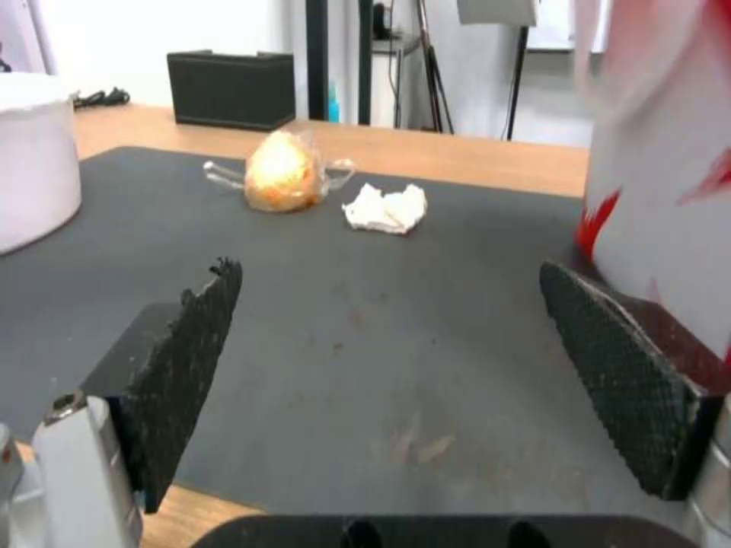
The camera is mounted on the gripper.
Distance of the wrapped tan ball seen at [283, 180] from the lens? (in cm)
The wrapped tan ball seen at [283, 180] has a depth from the camera of 39 cm.
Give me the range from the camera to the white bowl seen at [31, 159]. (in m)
Along the camera's viewing axis, the white bowl seen at [31, 159] is 0.32 m out.
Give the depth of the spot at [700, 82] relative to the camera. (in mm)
The z-distance from the camera to the spot at [700, 82] is 161 mm.
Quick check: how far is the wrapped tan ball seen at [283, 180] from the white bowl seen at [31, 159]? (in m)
The direct distance between the wrapped tan ball seen at [283, 180] and the white bowl seen at [31, 159] works out to 0.21 m.
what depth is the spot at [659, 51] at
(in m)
The spot at [659, 51] has a depth from the camera of 0.17 m.
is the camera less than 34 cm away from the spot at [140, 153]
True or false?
false
